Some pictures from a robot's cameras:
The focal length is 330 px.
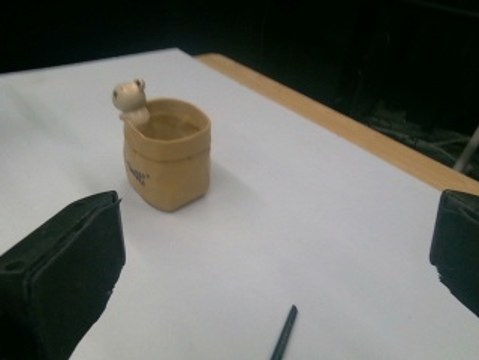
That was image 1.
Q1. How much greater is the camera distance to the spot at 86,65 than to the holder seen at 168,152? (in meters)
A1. Approximately 0.30 m

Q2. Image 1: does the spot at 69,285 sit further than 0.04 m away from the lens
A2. Yep

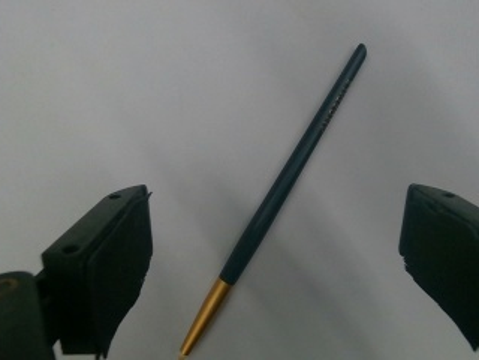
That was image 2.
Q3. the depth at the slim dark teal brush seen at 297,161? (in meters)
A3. Approximately 0.13 m

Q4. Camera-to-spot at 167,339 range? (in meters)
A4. Approximately 0.14 m

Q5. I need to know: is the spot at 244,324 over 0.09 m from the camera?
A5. Yep

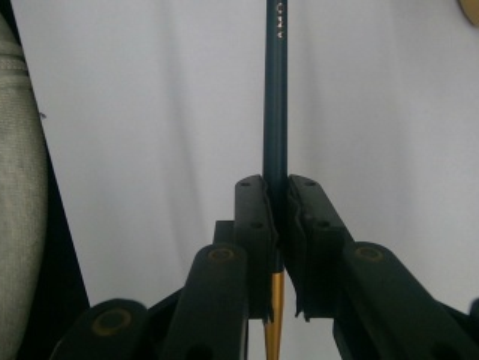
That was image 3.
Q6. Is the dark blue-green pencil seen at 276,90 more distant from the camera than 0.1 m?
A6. Nope

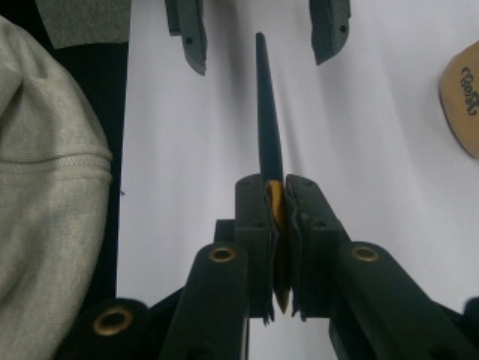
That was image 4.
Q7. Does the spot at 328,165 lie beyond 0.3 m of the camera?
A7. Nope

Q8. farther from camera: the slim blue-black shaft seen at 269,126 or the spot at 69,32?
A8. The spot at 69,32

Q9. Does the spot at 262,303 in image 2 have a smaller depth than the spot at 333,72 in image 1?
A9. Yep

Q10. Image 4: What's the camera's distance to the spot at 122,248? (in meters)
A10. Approximately 0.20 m

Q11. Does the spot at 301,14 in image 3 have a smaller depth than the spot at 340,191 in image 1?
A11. Yep

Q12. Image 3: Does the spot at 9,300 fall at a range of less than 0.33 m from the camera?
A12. Yep

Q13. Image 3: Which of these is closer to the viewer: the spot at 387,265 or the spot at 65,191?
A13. The spot at 387,265

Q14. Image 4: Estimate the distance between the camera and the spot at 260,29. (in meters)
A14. Approximately 0.26 m

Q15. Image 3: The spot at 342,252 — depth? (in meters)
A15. Approximately 0.07 m

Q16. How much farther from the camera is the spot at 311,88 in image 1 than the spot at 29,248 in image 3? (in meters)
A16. 1.43 m

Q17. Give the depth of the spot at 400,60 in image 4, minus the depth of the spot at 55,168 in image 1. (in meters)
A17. -0.08 m

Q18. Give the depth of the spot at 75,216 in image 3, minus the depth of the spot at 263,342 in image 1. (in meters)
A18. -0.03 m

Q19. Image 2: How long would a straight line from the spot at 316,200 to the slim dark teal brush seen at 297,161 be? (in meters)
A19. Approximately 0.02 m

